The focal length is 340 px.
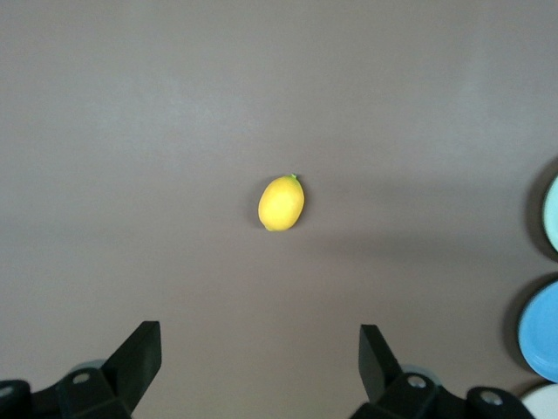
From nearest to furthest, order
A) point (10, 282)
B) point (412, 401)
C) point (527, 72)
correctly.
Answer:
point (412, 401) < point (527, 72) < point (10, 282)

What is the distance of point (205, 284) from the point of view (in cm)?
53.6

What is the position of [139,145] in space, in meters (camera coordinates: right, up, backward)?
(-0.207, 0.099, -0.489)

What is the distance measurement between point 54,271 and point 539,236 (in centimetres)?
76.4

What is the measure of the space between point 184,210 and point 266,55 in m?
0.25

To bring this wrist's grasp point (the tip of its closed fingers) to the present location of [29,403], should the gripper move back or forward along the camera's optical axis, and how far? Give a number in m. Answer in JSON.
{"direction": "back", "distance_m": 0.066}

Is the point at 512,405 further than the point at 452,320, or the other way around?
the point at 452,320

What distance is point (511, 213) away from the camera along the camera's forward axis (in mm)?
516

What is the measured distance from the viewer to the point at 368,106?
0.48 m

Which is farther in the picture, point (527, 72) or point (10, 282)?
point (10, 282)

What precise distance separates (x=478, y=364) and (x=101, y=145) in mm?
698

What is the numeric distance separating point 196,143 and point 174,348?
33.7 cm

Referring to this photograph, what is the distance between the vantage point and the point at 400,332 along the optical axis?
1.809ft

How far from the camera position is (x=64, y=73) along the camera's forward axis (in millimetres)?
470

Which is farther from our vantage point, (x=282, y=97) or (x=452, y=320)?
(x=452, y=320)

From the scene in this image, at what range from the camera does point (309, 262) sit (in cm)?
53.0

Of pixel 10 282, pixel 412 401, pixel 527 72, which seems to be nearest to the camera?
pixel 412 401

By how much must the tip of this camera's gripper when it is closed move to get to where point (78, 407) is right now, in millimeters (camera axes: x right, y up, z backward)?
(-43, 12, 77)

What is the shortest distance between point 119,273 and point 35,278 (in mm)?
139

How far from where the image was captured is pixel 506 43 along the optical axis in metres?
0.46

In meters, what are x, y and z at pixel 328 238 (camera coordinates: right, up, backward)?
(0.072, -0.039, -0.522)

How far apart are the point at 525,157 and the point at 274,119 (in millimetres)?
374

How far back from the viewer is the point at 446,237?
522mm

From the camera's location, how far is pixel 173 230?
0.52 metres

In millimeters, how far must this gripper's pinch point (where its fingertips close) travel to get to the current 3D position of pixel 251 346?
427

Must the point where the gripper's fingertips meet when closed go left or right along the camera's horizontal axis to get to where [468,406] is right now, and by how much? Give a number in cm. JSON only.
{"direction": "right", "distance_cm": 6.5}

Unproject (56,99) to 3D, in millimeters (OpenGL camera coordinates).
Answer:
(-321, 163, -477)
